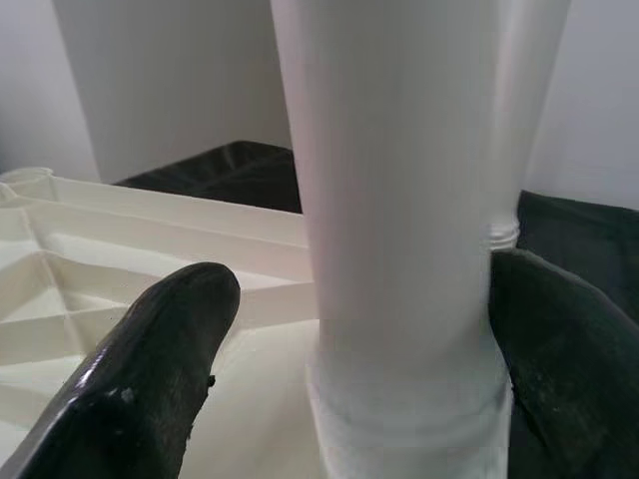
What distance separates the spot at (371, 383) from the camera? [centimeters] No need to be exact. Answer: 8 centimeters
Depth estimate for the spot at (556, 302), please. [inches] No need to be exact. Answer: 3 inches
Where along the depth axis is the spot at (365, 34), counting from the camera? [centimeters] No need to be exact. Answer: 6 centimeters
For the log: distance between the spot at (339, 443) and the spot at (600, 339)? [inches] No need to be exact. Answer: 2 inches
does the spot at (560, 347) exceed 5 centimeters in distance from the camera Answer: Yes
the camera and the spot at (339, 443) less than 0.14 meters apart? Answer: Yes
